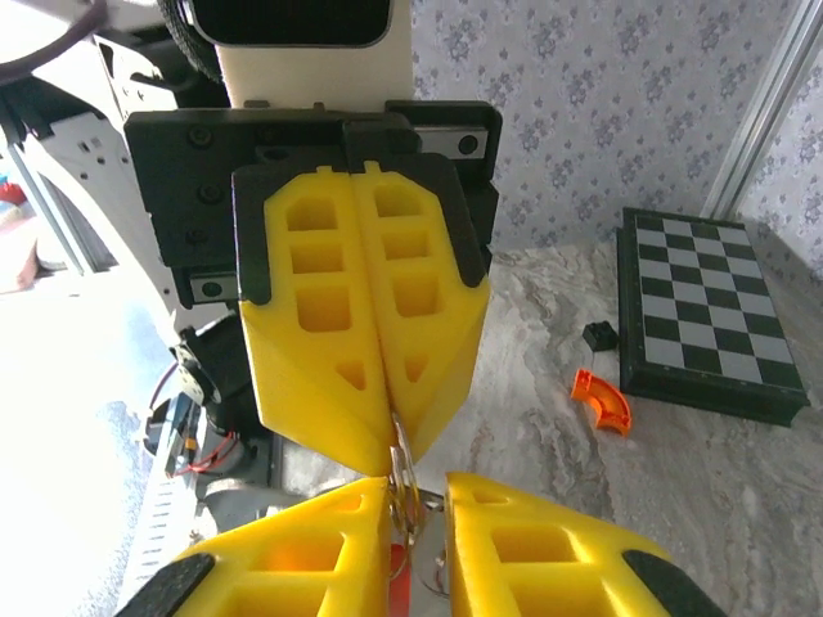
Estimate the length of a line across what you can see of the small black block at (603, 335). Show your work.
Physical size ≈ 4.1 cm
Edge pixels: (584, 338), (617, 334)
Size in pixels = √((617 − 584)² + (338 − 334)²) = 33 px
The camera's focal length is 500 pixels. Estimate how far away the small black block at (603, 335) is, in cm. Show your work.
Depth = focal length × physical size / size in pixels = 500 × 4.1 / 33 = 62.1 cm
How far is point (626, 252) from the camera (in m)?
0.729
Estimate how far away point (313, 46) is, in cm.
12.3
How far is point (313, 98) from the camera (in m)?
0.137
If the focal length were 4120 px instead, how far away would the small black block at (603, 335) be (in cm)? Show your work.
Depth = focal length × physical size / size in pixels = 4120 × 4.1 / 33 = 511.9 cm
